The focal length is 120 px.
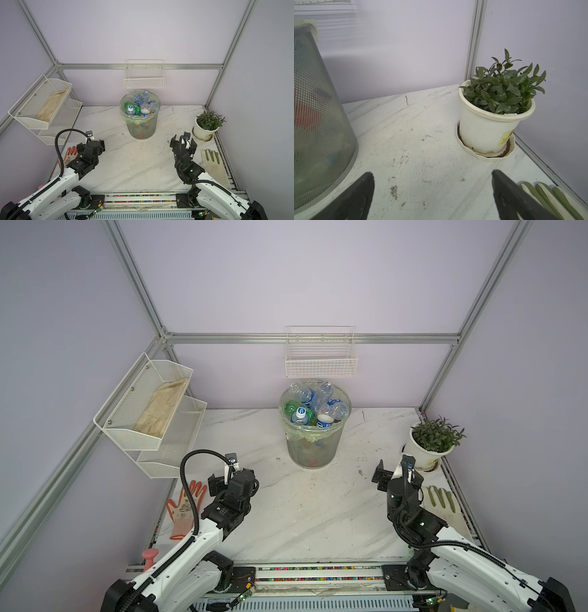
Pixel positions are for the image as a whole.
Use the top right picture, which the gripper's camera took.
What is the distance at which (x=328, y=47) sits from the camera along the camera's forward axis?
390 millimetres

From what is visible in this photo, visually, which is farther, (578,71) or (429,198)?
(578,71)

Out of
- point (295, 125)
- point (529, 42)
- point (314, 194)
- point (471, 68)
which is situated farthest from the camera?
point (471, 68)

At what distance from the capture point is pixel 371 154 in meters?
0.328

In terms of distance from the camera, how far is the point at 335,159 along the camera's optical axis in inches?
10.03

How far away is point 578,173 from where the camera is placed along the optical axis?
0.329 meters

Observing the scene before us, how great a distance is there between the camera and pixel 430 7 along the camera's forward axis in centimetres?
43.7

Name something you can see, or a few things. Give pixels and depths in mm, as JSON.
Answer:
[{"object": "green glove", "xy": [540, 191], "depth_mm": 280}]

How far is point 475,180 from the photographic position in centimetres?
29.8

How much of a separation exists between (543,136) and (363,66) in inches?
25.49

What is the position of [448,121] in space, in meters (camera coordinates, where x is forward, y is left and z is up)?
(0.438, -0.026, -0.038)

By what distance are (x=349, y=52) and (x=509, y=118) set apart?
53.7 centimetres

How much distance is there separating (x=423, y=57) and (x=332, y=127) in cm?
40.8

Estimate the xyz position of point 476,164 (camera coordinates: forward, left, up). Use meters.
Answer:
(0.327, -0.088, -0.130)

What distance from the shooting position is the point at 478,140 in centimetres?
32.2

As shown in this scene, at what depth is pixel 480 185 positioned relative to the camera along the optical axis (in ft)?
0.952

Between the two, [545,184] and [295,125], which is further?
[545,184]

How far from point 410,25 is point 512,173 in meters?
0.536
